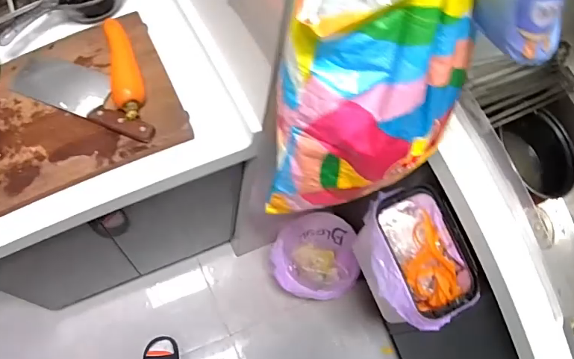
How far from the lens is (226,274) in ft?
4.865

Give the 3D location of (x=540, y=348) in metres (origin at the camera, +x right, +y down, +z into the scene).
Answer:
(0.468, 0.277, 0.698)

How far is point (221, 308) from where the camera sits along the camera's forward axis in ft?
4.787

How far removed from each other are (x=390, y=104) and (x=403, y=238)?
529mm

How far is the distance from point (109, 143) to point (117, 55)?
0.155 metres

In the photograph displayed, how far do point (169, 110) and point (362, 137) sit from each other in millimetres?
344

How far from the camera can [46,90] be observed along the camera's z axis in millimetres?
1088

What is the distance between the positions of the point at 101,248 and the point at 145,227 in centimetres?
22.4

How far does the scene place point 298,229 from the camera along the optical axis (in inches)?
54.34

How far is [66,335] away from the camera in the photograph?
1330 millimetres

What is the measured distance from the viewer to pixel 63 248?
1.190m

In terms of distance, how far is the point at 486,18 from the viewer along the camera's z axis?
445 millimetres

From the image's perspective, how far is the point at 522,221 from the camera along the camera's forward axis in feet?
2.609

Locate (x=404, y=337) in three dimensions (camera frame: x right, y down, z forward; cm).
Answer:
(38.2, 47.9, 135.6)

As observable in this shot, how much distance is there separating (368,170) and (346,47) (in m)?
0.183

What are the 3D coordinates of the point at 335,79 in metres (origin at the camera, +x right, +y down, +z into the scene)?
(0.053, -0.106, 0.481)

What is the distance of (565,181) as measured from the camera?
38.86 inches
